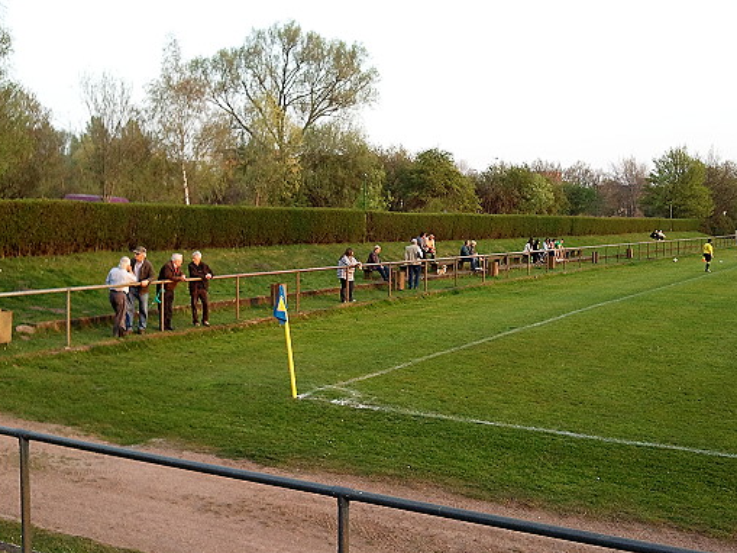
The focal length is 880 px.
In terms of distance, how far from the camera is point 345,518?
4.14 meters

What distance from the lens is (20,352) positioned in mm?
14504

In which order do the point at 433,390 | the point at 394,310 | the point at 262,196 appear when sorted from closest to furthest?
1. the point at 433,390
2. the point at 394,310
3. the point at 262,196

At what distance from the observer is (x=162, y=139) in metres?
48.1

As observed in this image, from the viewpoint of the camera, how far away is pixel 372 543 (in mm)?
6349

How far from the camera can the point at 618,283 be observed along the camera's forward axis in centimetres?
3334

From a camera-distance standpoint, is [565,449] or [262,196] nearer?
[565,449]

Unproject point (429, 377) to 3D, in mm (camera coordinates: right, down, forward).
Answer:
(918, 1519, 13267)

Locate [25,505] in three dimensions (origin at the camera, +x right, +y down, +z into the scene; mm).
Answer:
(-2035, 1361, 5198)

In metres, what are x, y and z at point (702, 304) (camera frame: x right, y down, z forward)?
(9.38, 0.79, 24.70)

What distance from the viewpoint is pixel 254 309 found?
861 inches

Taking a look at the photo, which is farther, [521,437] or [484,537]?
[521,437]

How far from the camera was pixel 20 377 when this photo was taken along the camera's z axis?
12862 mm

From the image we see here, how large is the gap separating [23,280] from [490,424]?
48.1ft

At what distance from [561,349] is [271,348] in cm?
531

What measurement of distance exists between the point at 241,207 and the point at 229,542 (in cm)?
2582

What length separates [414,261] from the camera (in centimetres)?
2732

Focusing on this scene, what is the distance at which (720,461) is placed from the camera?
28.8 ft

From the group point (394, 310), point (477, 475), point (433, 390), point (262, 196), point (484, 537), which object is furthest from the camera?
point (262, 196)

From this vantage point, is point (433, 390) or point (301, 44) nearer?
point (433, 390)

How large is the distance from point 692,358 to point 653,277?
73.2ft

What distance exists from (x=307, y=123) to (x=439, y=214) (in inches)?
535

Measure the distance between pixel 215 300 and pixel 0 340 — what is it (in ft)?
24.5
